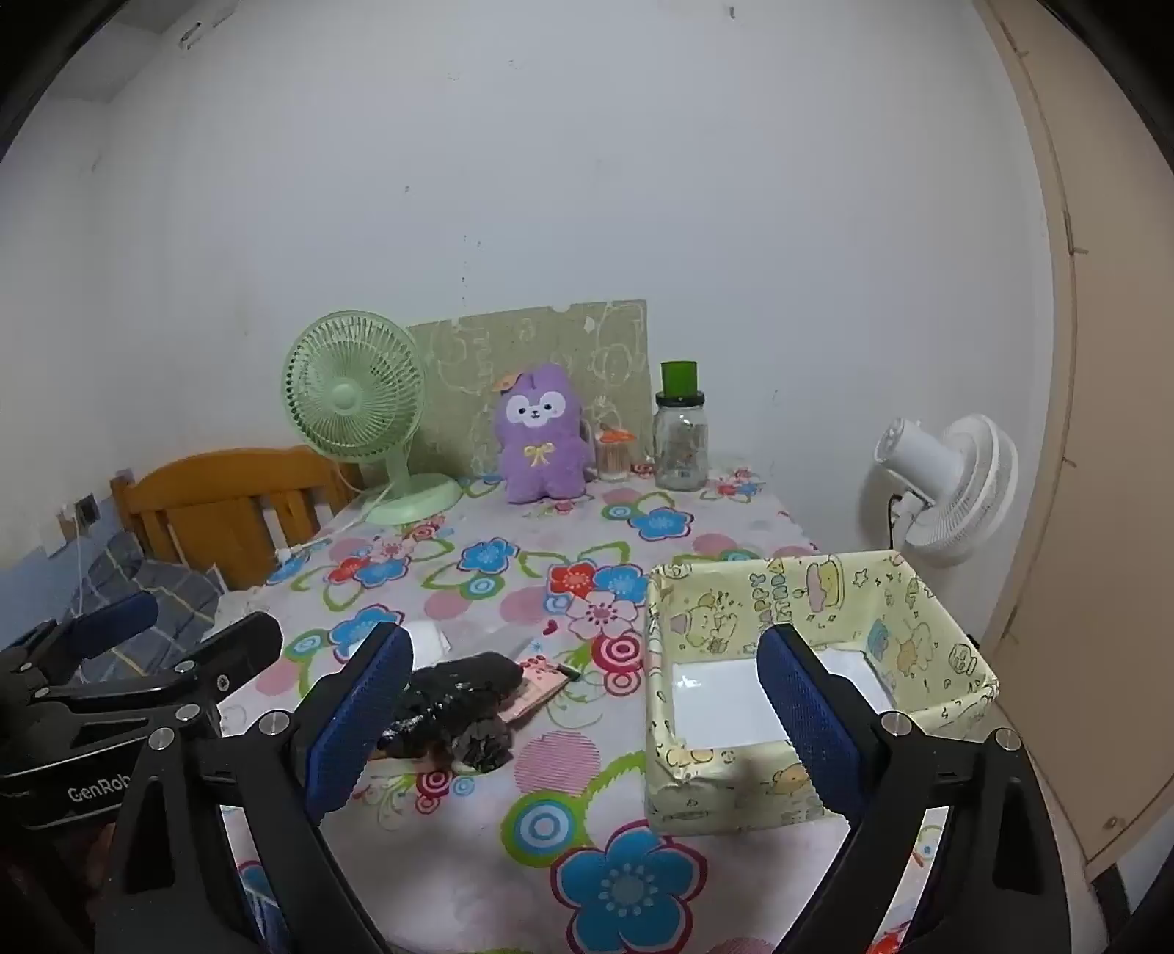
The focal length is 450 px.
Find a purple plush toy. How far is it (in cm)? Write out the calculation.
Position in the image: (544, 459)
Edge pixels: (498, 437), (579, 428)
Size in the image = sqrt((579 - 498)**2 + (437 - 428)**2) = 81 px
Actual size ~ 12.6 cm
Depth = focal length * actual size / size in the image = 450 * 12.6 / 81 = 70.0 cm
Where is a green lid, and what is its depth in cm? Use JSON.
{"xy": [679, 376], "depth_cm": 61.1}
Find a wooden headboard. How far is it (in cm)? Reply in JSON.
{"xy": [205, 498], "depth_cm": 80.4}
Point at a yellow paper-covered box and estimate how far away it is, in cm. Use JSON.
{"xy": [870, 604], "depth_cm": 29.8}
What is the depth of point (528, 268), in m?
0.675
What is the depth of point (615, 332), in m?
0.718
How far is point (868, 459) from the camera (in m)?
0.785
